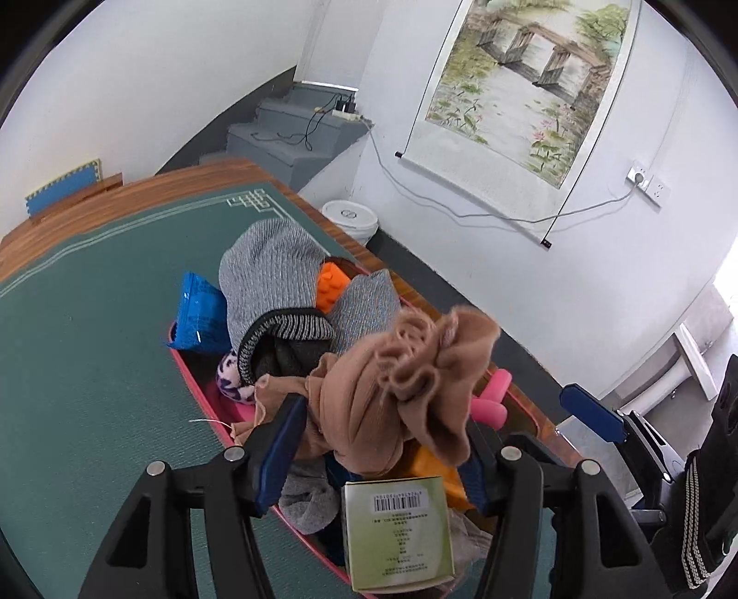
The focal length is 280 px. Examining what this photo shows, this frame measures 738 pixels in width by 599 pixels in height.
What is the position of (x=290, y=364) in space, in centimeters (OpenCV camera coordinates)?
(-4.1, 2.0, 13.6)

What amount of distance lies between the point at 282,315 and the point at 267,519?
0.443 feet

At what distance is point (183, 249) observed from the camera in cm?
28.5

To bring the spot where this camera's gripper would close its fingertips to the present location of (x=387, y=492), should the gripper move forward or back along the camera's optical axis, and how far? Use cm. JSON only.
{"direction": "back", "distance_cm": 3.0}

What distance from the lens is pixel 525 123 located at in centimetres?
75.2

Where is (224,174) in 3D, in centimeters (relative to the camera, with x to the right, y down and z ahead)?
(-29.9, -30.2, 45.5)

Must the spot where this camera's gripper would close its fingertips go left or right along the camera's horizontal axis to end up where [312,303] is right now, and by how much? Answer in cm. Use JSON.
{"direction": "left", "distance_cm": 3.1}

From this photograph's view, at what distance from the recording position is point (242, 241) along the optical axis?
15.9 centimetres

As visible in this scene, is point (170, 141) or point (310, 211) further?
point (170, 141)

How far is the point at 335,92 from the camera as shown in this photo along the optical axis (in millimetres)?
1265

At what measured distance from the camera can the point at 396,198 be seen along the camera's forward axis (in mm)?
1311

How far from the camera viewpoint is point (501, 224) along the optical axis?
102.4cm

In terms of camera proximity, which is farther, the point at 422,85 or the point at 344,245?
the point at 422,85

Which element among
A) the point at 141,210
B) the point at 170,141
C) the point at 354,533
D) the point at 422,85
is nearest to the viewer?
the point at 354,533

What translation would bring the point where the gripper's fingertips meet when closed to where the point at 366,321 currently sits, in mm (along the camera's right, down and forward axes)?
(-4, -36, 40)

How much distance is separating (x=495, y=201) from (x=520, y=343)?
64.4 cm

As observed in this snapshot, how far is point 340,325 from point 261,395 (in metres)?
0.068

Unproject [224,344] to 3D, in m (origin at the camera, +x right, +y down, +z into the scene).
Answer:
(-0.095, 0.013, 0.163)

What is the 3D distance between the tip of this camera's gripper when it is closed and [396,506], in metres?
0.052

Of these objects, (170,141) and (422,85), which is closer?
(422,85)

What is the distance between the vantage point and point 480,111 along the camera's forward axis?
834 mm

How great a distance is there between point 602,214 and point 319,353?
111.6 centimetres

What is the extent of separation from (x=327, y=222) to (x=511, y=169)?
890 millimetres

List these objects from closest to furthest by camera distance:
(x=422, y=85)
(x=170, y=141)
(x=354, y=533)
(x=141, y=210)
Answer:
(x=354, y=533)
(x=141, y=210)
(x=422, y=85)
(x=170, y=141)

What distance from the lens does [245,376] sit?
0.137 metres

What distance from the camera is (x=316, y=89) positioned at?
52.86 inches

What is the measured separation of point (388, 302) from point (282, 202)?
1.099 feet
